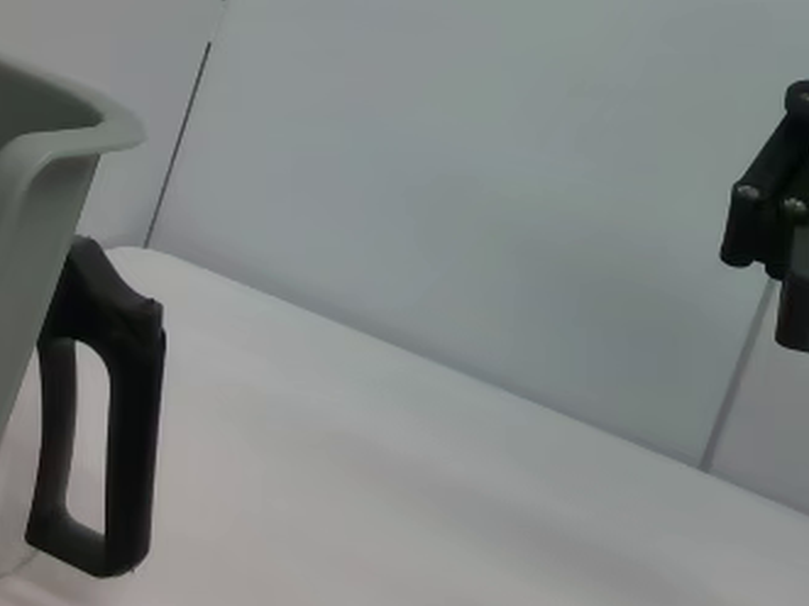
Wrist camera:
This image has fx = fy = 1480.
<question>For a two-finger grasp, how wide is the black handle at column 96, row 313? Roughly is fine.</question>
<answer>roughly 4cm</answer>
